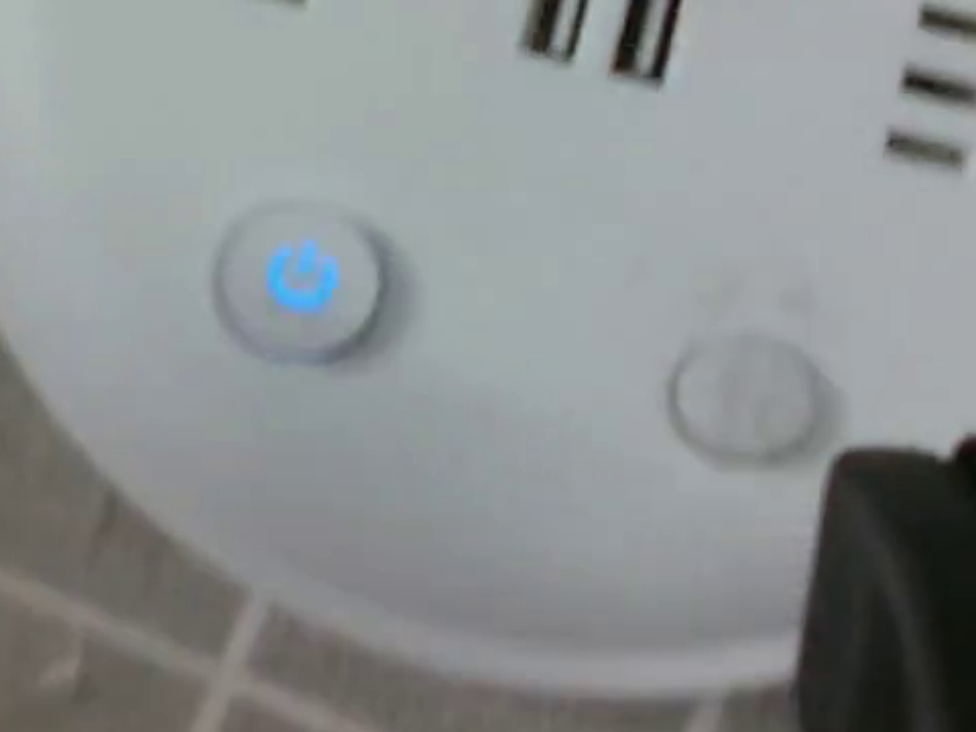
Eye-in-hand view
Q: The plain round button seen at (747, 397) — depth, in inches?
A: Its depth is about 7 in.
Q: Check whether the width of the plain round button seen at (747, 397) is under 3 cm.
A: Yes
